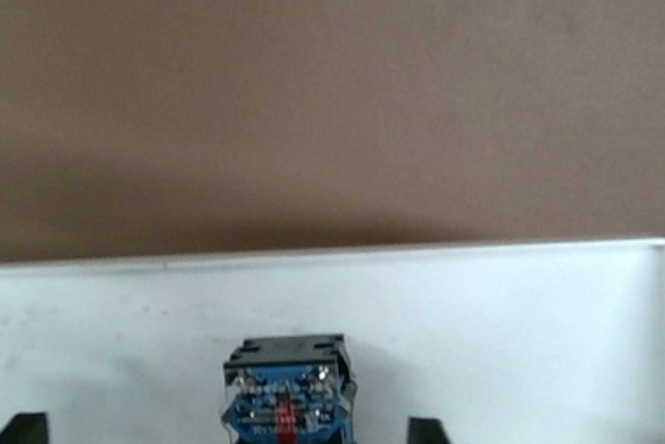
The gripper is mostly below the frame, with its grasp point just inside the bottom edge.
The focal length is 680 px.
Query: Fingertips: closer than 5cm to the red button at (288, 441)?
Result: Yes
